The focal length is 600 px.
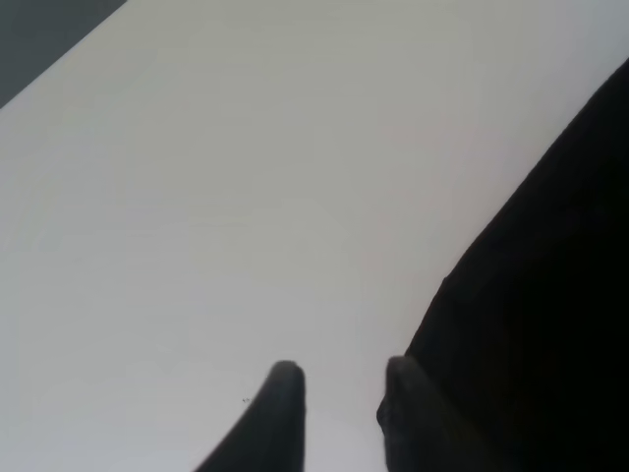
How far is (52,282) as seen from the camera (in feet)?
0.885

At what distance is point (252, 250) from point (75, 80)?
13.0 centimetres

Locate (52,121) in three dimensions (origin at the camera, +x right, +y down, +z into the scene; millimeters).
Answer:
(-125, -54, 290)

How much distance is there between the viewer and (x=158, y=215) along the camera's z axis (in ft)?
0.854

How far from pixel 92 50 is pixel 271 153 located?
113 mm

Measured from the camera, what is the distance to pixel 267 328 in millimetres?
234

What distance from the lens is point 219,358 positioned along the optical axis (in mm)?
238

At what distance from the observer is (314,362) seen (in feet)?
0.741

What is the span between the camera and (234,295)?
0.793 feet

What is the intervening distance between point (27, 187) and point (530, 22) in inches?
9.15

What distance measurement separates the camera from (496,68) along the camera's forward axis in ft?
0.751

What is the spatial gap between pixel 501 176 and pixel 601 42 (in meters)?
0.060

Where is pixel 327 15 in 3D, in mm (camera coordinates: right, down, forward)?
(6, -93, 257)

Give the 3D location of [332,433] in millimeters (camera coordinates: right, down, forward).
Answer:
(7, 73, 218)

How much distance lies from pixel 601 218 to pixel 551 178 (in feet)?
0.068

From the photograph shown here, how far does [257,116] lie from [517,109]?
0.345ft

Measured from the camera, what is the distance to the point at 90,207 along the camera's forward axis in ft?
0.893

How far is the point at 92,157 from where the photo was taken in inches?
10.94
